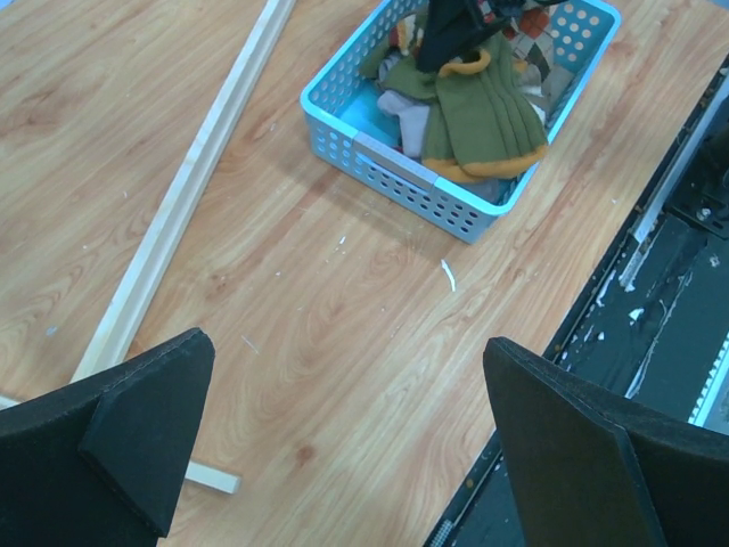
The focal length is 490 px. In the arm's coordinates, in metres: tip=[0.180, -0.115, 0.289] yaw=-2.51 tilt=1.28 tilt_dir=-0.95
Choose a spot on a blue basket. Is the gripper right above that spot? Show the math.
Blue basket: at (353, 131)
Where the gripper would land: (332, 436)
Offset right in the image: about 0.012 m
Offset up in the image: about 0.244 m
Image right, in the arm's axes = (cos(yaw), sin(yaw)) = (cos(-2.51), sin(-2.51)) = (-0.807, -0.590)
Image up, in the arm's axes = (-sin(yaw), cos(yaw)) = (0.590, -0.807)
Move = offset right * image right + offset up * image up = 0.012 * (-0.807, -0.590) + 0.244 * (0.590, -0.807) = (0.134, -0.204) m
New position = tip + move = (0.180, -0.115) + (0.134, -0.204) = (0.314, -0.319) m
Length of the move = sqrt(0.134^2 + (-0.204)^2) = 0.244 m
Lined up (within 0.02 m)? 0.244 >= 0.02, so no
